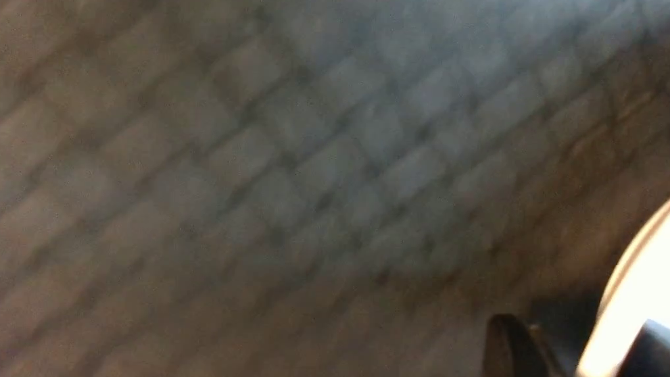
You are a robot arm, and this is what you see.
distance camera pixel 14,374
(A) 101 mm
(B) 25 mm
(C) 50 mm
A
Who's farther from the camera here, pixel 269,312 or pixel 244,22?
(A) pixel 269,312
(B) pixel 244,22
A
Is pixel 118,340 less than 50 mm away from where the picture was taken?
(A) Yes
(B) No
B
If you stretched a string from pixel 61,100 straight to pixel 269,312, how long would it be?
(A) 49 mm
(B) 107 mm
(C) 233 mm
A
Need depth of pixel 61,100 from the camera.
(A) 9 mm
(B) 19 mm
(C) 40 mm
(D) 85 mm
D
